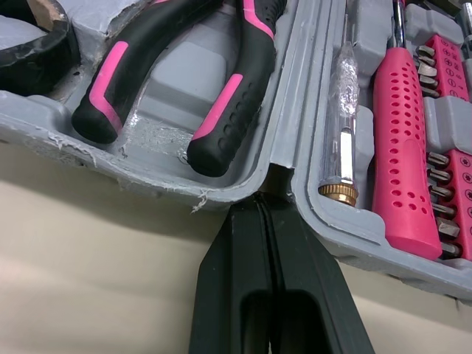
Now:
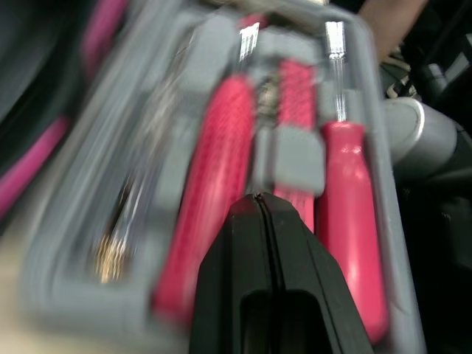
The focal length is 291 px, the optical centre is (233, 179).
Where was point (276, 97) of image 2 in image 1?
[433, 69]
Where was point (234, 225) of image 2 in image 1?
on the gripper
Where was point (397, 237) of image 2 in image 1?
out of view
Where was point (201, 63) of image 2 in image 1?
[368, 32]
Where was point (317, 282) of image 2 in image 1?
on the gripper
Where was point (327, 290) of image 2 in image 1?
on the gripper
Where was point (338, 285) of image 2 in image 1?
on the gripper
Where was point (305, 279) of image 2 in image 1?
on the gripper
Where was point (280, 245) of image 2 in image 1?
on the gripper
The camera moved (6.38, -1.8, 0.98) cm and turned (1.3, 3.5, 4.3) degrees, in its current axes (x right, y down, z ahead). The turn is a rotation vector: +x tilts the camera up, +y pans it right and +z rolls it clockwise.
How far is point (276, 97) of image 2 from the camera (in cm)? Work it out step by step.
In image 1: (433, 69)
Lens distortion: too large to triangulate
Depth ≈ 13.5 cm
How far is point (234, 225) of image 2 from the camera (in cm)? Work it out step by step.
In image 1: it moves with the camera, so can't triangulate
Depth ≈ 7.4 cm
